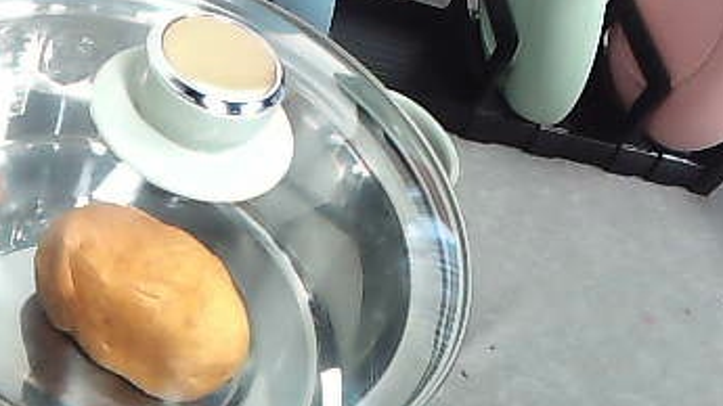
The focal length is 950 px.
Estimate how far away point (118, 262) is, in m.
0.358
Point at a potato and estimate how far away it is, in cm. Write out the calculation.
Pixel: (130, 285)
Edge pixels: (44, 239), (244, 359)
Apparent size = sqrt((244 - 44)^2 + (359 - 239)^2) = 233 px
True size: about 9.1 cm
Depth = focal length * true size / apparent size = 950 * 9.1 / 233 = 37.1 cm
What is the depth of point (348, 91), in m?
0.420
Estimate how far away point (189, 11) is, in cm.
41.2
